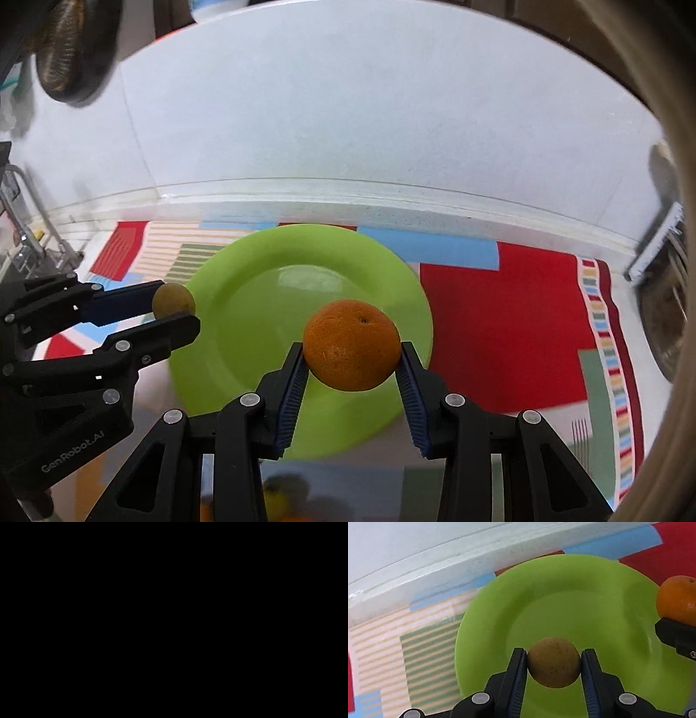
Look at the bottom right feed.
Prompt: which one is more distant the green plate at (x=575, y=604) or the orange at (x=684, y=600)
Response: The green plate, I'd say.

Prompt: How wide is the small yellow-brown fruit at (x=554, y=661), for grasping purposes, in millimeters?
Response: The small yellow-brown fruit at (x=554, y=661): about 25mm.

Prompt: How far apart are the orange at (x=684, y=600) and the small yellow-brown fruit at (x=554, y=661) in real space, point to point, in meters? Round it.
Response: approx 0.09m

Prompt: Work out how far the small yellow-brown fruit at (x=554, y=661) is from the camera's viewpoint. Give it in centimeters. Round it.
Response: 10cm from the camera.

